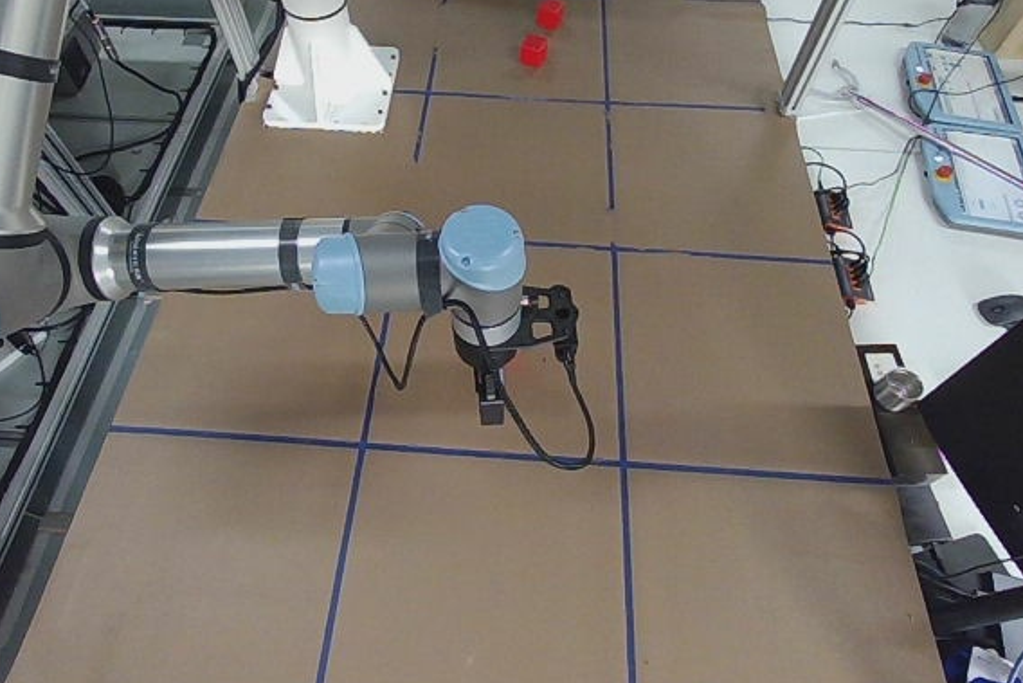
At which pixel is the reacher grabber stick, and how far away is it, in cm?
(854, 91), 164.8 cm
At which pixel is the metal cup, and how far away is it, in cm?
(894, 391), 108.5 cm
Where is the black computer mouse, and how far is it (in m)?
(1005, 310), 1.259 m
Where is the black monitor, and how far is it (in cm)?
(1000, 426), 85.6 cm
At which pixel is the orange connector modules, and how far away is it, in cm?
(850, 267), 129.2 cm
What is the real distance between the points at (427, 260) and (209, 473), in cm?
63.3
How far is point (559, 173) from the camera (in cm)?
134.9
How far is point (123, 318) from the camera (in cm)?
209.8
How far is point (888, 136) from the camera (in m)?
1.564
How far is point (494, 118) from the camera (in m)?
1.442
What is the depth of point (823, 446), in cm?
102.3
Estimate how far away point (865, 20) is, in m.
1.810
